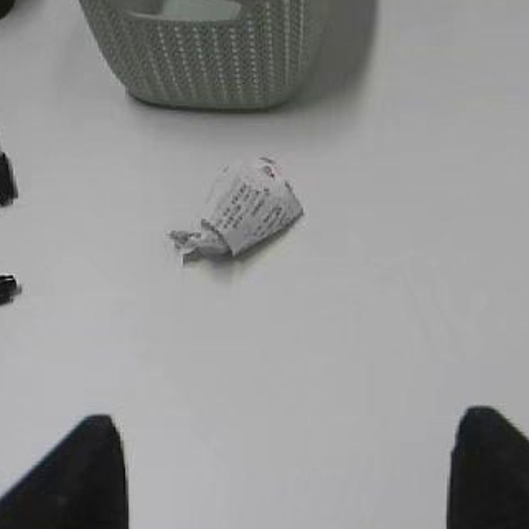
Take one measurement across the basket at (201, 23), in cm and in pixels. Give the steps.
Physical size ≈ 13.8 cm
Edge pixels: (89, 25), (323, 25)
Size in pixels = 323 - 89 = 234 px
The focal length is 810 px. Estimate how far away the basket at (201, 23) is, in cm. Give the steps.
Depth = focal length * physical size / size in pixels = 810 * 13.8 / 234 = 47.8 cm
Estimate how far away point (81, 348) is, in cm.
40.8
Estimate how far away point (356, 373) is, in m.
0.389
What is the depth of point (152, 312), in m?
0.419
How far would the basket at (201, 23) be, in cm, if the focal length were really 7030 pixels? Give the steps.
Depth = focal length * physical size / size in pixels = 7030 * 13.8 / 234 = 414.6 cm
